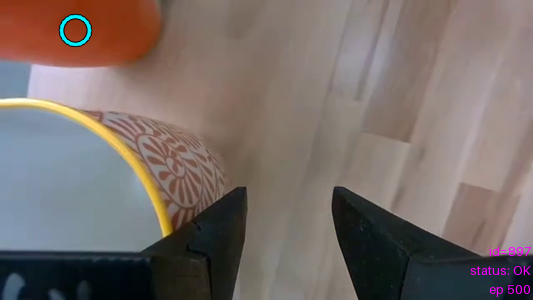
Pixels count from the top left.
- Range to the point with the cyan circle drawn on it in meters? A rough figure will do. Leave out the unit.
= 0.11
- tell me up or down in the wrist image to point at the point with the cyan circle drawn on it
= up
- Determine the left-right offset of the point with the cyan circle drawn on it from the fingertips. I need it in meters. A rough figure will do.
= 0.09 to the left
